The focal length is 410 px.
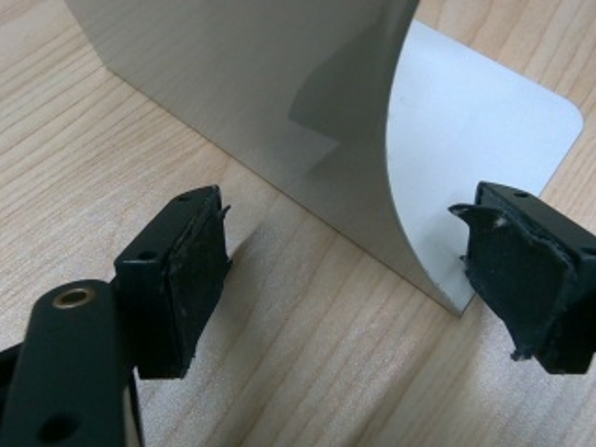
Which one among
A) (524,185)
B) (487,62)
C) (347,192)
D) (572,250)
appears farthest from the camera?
(487,62)

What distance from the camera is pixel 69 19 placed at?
15.5 cm

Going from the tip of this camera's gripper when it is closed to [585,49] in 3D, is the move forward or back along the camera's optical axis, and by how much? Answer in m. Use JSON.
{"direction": "forward", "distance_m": 0.027}

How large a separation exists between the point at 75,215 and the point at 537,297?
11.7 cm

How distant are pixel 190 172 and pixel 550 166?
10.7cm

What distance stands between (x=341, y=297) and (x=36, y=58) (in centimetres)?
13.6

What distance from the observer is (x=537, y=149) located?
119mm

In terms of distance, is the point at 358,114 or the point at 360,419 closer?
the point at 358,114

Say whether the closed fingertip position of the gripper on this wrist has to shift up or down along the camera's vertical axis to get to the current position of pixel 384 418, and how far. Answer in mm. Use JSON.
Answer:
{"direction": "down", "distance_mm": 42}

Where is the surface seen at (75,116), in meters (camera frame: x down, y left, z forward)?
(-0.035, 0.072, 0.134)

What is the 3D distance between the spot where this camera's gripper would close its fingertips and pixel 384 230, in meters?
0.028

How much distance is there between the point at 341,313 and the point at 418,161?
51mm

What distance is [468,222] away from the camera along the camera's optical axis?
92mm

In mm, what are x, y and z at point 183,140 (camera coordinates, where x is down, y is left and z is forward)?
(-26, 35, 128)

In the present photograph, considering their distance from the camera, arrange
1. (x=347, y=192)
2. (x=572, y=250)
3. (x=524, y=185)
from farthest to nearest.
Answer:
(x=524, y=185)
(x=347, y=192)
(x=572, y=250)

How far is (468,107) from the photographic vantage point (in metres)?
0.127

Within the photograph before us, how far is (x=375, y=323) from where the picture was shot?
0.327 feet

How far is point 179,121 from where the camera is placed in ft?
0.428

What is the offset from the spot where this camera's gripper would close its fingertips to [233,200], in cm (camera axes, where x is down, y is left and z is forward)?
(-0.9, 3.4, 0.6)

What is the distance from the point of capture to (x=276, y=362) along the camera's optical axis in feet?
0.318

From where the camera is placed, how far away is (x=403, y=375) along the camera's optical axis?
3.70 inches

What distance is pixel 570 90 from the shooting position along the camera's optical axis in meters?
0.130

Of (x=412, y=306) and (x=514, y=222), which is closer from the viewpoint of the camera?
(x=514, y=222)

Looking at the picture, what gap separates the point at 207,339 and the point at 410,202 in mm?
65

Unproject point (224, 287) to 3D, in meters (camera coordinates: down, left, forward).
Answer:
(0.017, 0.019, 0.105)

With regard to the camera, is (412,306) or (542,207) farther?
(412,306)

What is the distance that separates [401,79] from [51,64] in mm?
121
